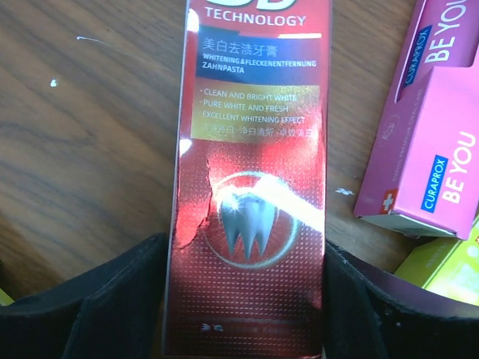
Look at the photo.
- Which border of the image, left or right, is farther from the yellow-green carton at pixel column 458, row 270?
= left
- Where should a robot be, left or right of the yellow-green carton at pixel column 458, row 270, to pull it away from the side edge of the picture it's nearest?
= left
